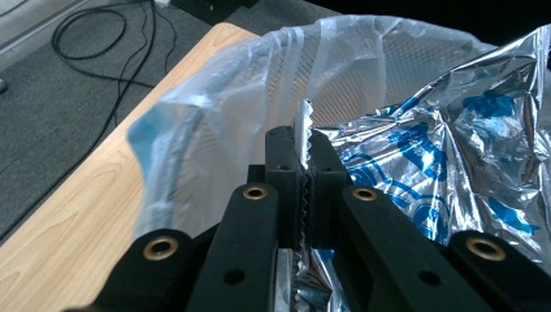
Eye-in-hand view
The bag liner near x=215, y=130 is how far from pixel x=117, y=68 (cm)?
Estimated: 136.8 cm.
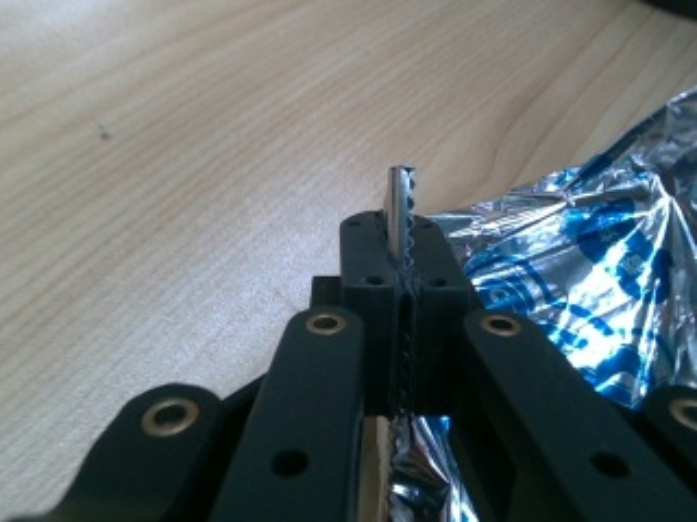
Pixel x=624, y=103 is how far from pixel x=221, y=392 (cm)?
Estimated: 17.3 cm.
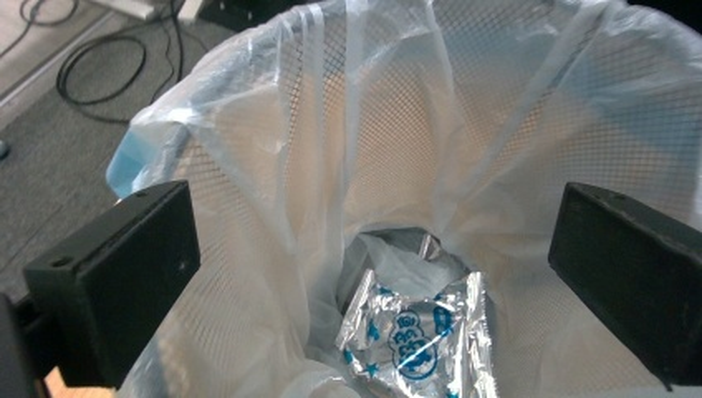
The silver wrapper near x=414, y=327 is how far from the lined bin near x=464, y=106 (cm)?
Estimated: 21.4 cm.
